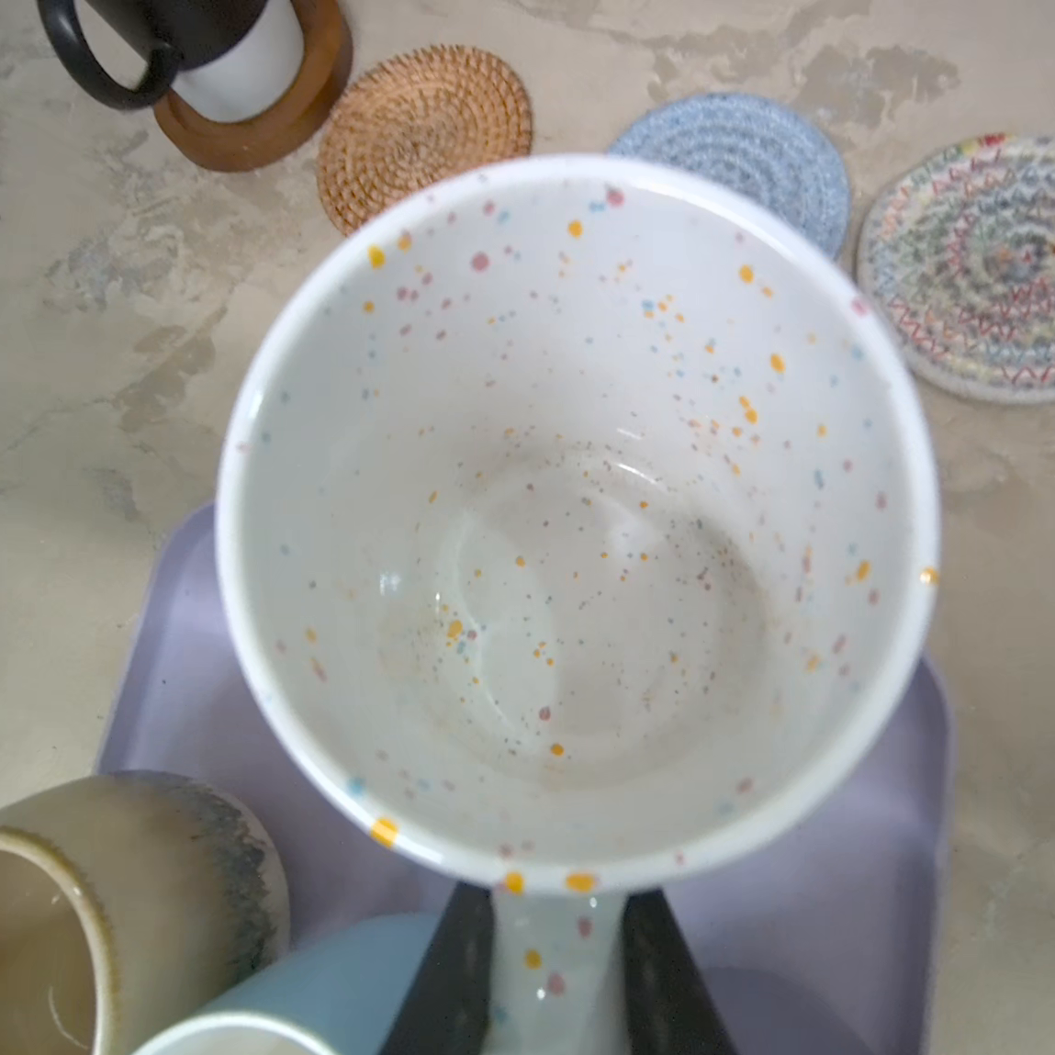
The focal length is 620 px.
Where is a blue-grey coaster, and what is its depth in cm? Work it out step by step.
Position in the image: (734, 140)
Endpoints: (655, 110), (851, 201)
Apparent size = √((851 - 655)² + (201 - 110)²) = 216 px
Physical size ≈ 9.3 cm
Distance from the camera = focal length × physical size / apparent size = 620 × 9.3 / 216 = 26.7 cm
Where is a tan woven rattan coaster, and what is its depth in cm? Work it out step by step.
Position in the image: (433, 117)
Endpoints: (318, 168), (519, 80)
Apparent size = √((519 - 318)² + (168 - 80)²) = 219 px
Physical size ≈ 10.6 cm
Distance from the camera = focal length × physical size / apparent size = 620 × 10.6 / 219 = 30.0 cm
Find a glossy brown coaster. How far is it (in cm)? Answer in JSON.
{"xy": [226, 147], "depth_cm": 31.2}
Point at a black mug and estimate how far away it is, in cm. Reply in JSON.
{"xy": [219, 51], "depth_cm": 27.9}
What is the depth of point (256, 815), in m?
0.24
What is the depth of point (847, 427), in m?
0.09
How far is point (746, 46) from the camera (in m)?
0.28
